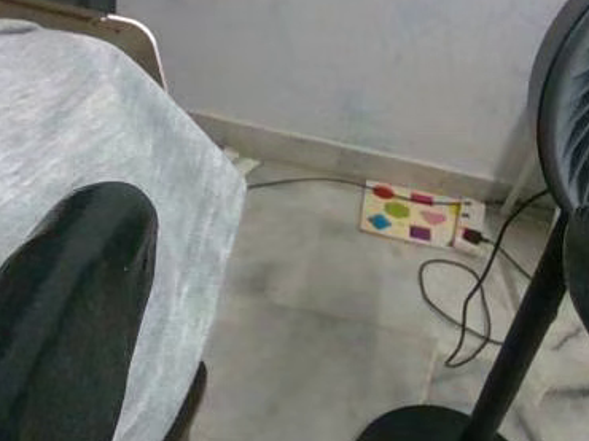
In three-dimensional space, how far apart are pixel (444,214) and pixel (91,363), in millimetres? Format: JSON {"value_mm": 1379}
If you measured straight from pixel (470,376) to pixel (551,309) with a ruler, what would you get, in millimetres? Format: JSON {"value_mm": 431}
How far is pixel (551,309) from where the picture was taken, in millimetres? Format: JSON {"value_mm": 677}
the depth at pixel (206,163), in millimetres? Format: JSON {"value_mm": 297}
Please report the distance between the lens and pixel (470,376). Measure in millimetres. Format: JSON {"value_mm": 1075}
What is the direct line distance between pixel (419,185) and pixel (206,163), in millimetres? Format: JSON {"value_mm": 1218}
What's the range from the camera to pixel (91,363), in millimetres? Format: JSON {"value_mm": 77}
